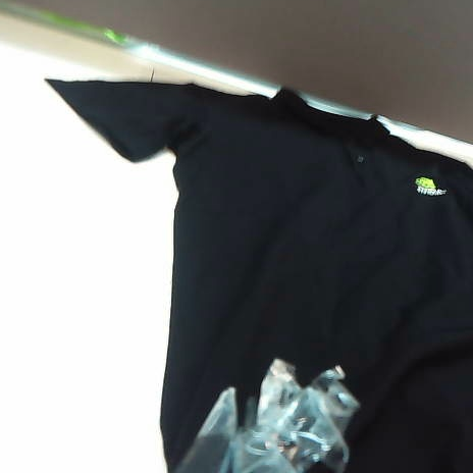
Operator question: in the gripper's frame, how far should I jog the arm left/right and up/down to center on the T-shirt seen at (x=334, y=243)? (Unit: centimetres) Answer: right: 5.3 cm, down: 14.4 cm
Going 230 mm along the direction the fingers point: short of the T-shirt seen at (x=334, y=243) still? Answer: yes
